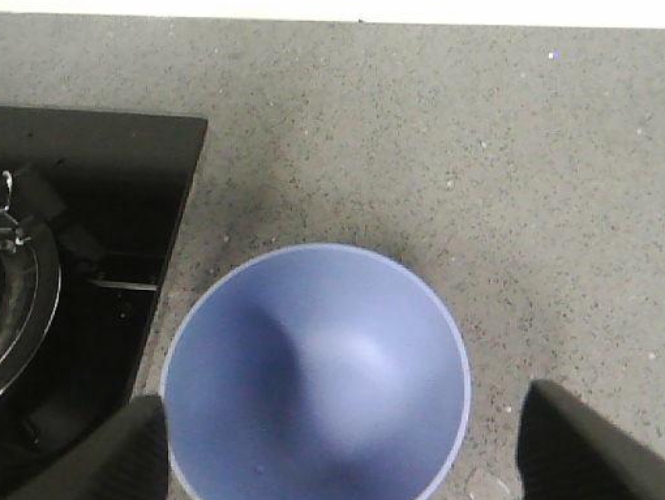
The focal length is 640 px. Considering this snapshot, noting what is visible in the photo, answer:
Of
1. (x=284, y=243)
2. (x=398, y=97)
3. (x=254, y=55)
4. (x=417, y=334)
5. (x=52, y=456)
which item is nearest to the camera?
(x=417, y=334)

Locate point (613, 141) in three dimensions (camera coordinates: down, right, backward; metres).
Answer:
(-0.074, 0.192, -0.436)

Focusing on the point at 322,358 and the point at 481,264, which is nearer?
the point at 322,358

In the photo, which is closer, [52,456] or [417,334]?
[417,334]

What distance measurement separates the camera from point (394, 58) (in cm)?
49.2

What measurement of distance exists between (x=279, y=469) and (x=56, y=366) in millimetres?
155

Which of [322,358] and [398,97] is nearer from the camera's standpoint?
[322,358]

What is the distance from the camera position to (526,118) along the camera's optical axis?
0.452m

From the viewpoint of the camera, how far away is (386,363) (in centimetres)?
35.5

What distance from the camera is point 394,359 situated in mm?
349

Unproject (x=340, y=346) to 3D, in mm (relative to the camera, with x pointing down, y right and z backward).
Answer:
(56, 5, -369)

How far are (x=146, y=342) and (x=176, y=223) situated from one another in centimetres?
8.4

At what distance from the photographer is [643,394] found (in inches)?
13.97

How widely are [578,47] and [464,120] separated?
107 mm

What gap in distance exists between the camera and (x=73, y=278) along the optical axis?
0.422 meters

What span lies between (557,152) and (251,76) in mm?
235

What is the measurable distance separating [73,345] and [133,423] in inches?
12.99

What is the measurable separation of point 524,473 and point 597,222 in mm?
329

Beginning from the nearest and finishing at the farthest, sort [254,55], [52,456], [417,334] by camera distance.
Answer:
[417,334]
[52,456]
[254,55]

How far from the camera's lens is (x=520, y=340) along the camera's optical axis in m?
0.377

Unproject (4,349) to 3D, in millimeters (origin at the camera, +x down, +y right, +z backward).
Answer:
(60, -199, -394)

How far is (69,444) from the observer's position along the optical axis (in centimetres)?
37.2

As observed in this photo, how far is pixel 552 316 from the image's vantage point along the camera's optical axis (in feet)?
1.252
